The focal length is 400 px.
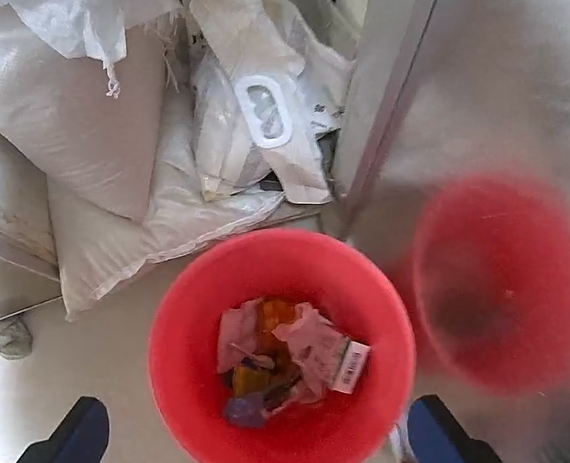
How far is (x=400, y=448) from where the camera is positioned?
413mm

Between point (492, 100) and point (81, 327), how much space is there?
60.6 cm

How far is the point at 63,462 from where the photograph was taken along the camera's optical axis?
0.07 m

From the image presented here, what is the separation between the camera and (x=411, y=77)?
20.6cm

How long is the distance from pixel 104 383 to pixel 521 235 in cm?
57.4

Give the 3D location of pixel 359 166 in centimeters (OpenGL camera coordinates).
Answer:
(6.1, 5.4, -32.1)

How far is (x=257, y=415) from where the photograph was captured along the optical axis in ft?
1.40

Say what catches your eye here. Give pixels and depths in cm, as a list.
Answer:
- red bin [282, 354]: 49.3 cm

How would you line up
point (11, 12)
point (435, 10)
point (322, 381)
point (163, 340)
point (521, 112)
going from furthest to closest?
point (322, 381) > point (163, 340) > point (11, 12) > point (435, 10) > point (521, 112)

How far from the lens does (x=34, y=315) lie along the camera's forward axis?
0.55 metres

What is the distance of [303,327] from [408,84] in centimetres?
33.2

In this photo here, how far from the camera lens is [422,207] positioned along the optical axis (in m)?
0.26

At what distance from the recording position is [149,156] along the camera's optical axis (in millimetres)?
410

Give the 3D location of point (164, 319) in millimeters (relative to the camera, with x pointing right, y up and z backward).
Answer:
(-99, -71, -309)

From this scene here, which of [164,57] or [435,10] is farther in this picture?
[164,57]

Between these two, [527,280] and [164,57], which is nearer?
[527,280]

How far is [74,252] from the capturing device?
42.4 centimetres

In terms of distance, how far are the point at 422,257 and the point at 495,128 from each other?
0.15 m
